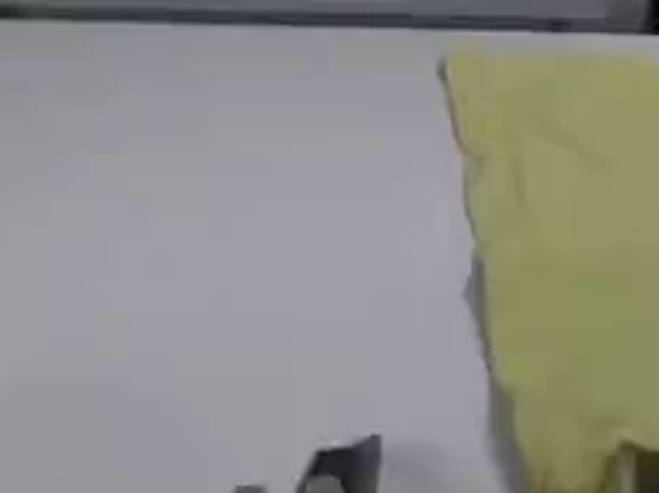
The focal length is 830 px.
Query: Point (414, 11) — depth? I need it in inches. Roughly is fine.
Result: 41 inches
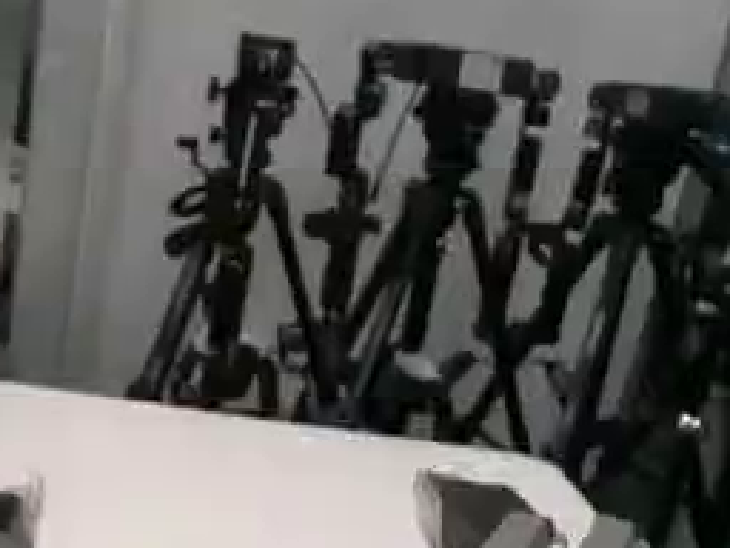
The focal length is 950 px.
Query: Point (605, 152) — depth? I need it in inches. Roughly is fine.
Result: 58 inches
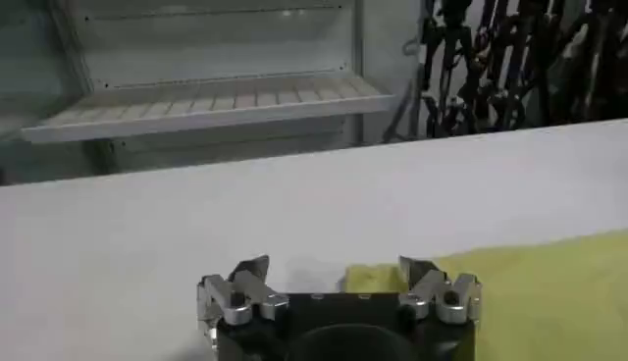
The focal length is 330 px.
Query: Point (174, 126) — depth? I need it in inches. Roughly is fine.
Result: 31 inches
